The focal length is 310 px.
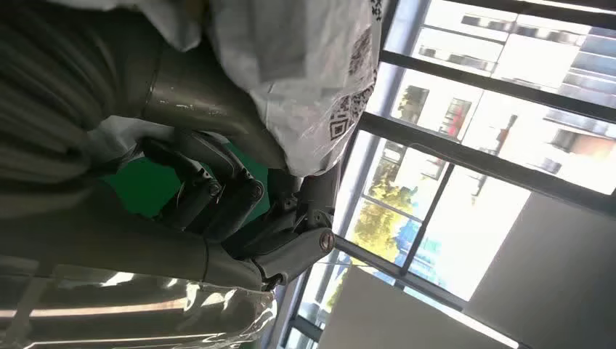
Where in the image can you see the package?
(313,65)

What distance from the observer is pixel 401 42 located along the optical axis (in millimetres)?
2406
